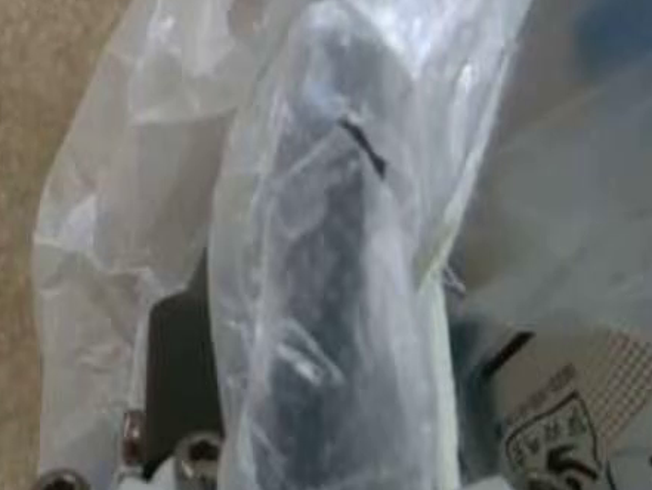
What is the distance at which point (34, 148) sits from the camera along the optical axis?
394 mm

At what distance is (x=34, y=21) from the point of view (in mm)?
421

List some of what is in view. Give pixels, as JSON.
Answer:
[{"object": "bag", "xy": [360, 193]}]

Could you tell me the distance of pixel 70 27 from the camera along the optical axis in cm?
43.0

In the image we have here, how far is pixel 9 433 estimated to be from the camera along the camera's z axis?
13.39 inches
